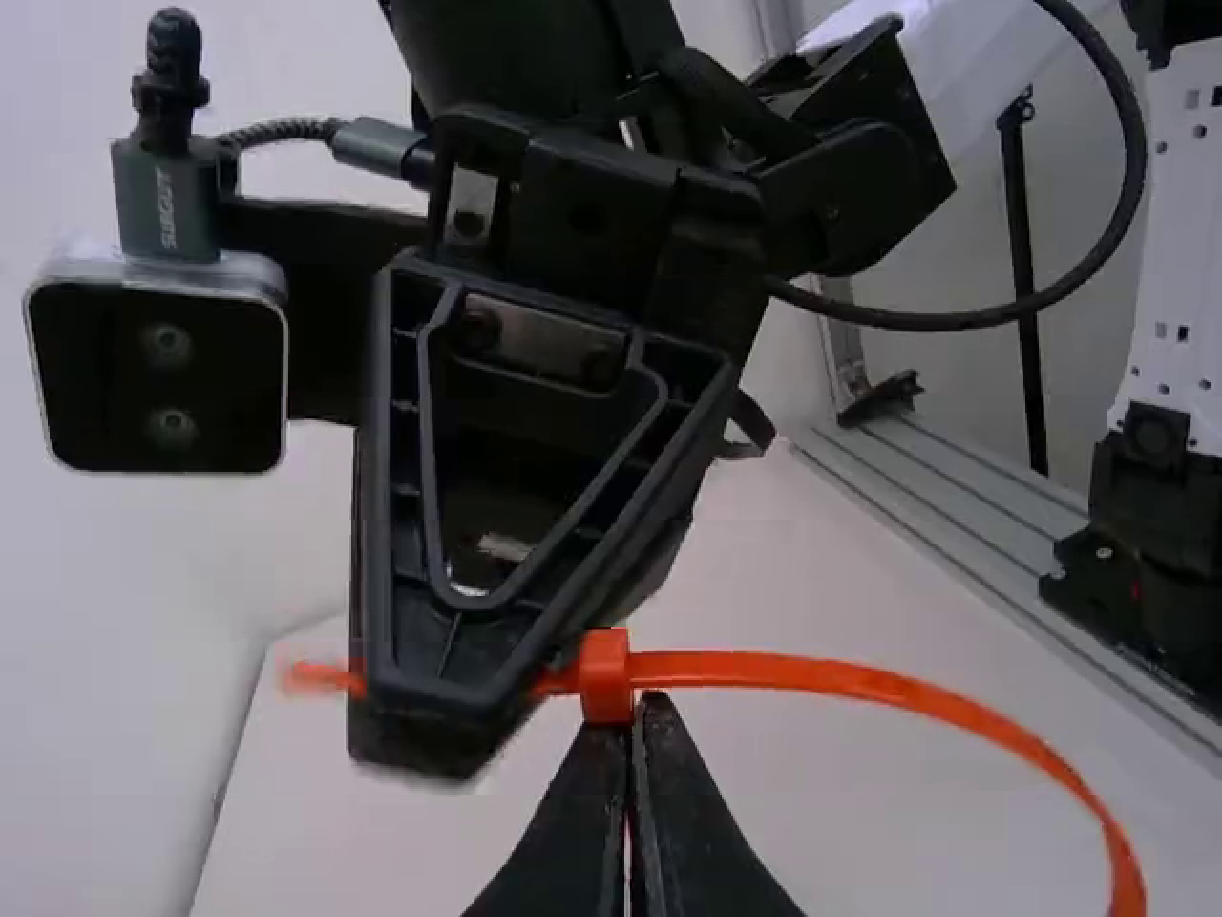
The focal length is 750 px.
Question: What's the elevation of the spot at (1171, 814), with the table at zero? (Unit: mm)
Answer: 0

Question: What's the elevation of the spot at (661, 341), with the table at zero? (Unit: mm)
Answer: 393

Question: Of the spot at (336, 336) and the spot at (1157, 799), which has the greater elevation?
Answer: spot at (336, 336)

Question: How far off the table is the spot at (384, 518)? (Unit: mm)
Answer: 395

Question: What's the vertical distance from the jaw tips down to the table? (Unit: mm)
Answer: 361

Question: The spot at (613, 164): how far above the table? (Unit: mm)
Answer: 421

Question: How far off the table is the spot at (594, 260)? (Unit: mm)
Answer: 407

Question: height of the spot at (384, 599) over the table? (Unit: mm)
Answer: 390

